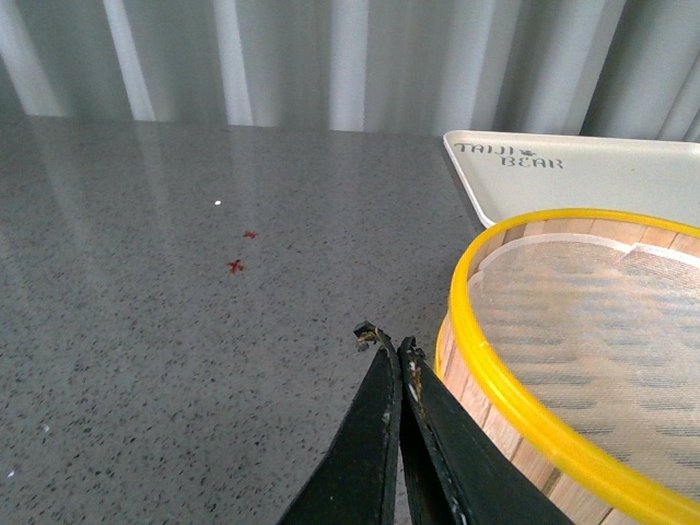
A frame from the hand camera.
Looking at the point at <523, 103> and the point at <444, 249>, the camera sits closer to the point at <444, 249>.
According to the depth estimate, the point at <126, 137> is 0.59 m from the camera.
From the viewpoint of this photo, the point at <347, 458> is 0.07 m away.
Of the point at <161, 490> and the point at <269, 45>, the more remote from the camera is the point at <269, 45>.
